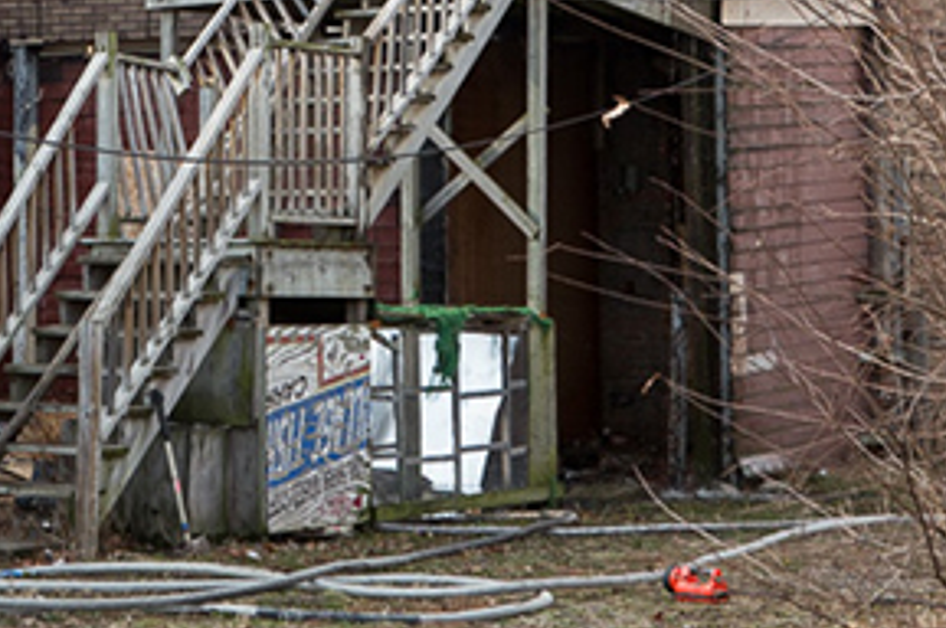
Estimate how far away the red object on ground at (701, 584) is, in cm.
1134.0
